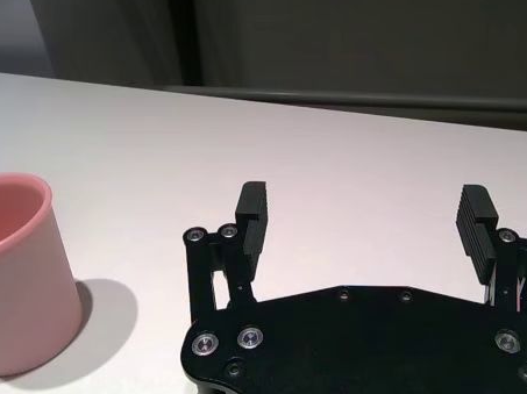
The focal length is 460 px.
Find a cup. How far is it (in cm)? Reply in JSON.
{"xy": [19, 298], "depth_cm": 20.7}
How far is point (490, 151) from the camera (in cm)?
40.6
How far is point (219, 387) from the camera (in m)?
0.093
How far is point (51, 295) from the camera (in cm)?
22.2
